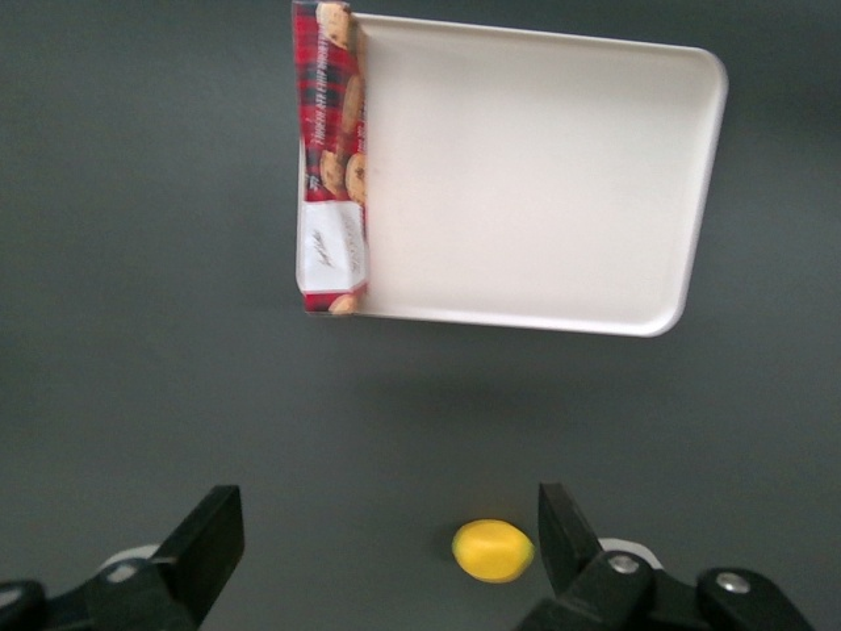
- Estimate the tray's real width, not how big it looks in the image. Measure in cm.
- 32.3 cm
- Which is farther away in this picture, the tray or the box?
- The tray
